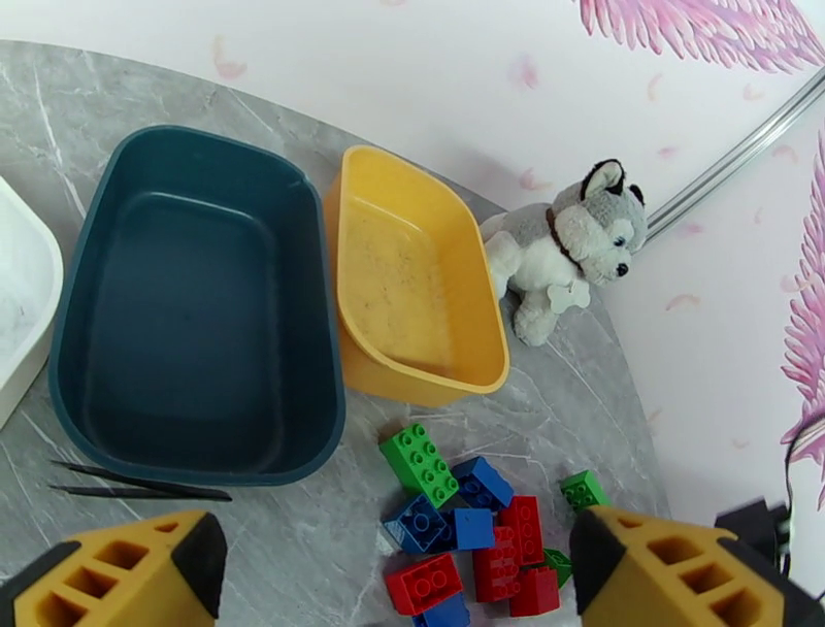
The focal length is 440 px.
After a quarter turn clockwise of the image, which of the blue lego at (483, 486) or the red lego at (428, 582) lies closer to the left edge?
the red lego
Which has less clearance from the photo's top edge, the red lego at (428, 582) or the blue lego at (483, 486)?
the blue lego
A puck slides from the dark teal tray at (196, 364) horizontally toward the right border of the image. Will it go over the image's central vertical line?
yes
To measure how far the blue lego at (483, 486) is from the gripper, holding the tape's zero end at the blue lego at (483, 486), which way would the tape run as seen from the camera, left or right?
left
